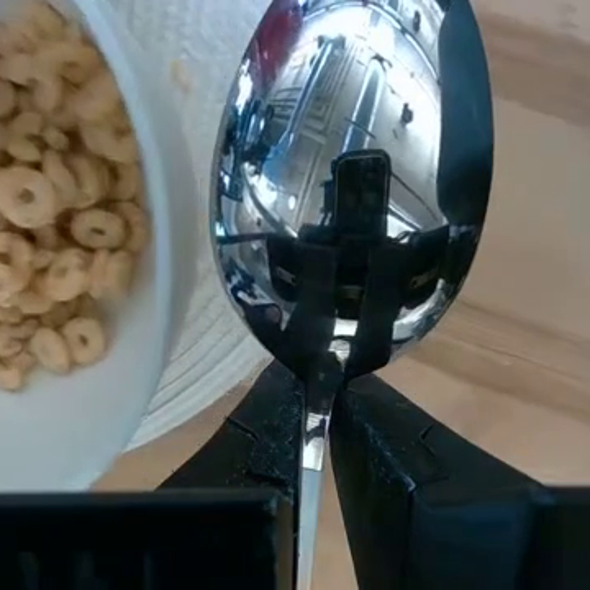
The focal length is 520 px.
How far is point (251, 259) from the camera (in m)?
0.093
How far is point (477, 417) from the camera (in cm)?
16.7
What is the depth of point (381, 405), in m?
0.081
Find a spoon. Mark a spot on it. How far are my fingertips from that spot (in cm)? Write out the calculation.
Where the fingertips would meet: at (339, 384), depth ≈ 10.9 cm
Spoon: at (353, 158), depth ≈ 8.8 cm
Forward = object depth - fingertip depth = 8.8 - 10.9 = -2.1 cm
Right of the fingertips ≈ 0.0 cm
Down from the fingertips ≈ -4.2 cm
Total distance = √(forward² + right² + down²) = √((-2.1)² + 0.0² + (-4.2)²) = 4.7 cm
